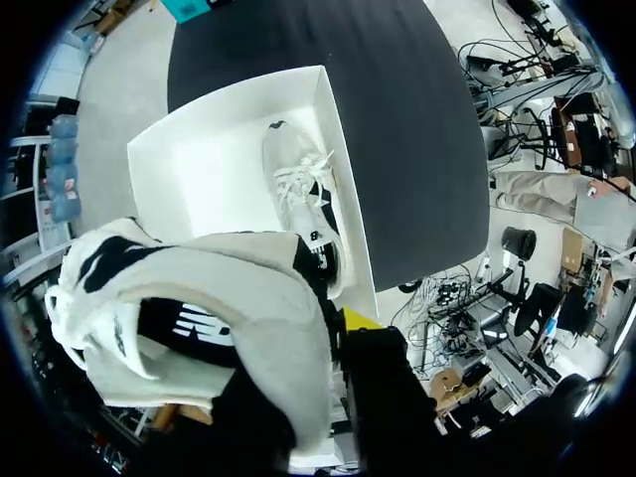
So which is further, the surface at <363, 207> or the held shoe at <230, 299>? The surface at <363, 207>.
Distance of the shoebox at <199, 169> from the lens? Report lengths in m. Approximately 0.337 metres.
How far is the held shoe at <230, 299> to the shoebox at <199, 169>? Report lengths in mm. Approximately 362 millimetres.
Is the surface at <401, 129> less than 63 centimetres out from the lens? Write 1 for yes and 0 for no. 1
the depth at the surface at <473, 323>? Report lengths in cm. Approximately 118.0 centimetres.
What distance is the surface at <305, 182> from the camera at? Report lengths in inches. Approximately 11.5 inches.
